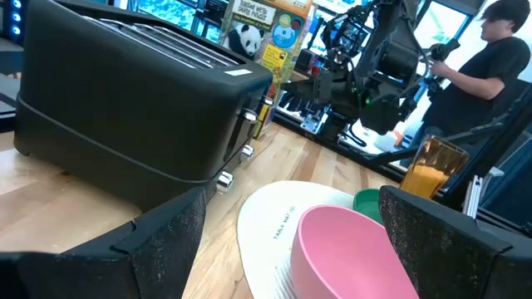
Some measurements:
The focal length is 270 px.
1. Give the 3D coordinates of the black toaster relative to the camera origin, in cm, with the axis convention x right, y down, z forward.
(-11.3, -4.7, 24.0)
